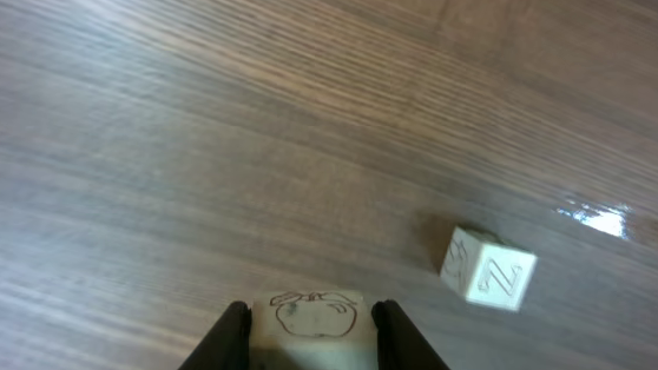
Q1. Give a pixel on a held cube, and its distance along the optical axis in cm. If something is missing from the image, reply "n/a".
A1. (x=314, y=321), 9 cm

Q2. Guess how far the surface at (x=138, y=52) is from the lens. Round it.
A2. The surface at (x=138, y=52) is at a depth of 18 cm.

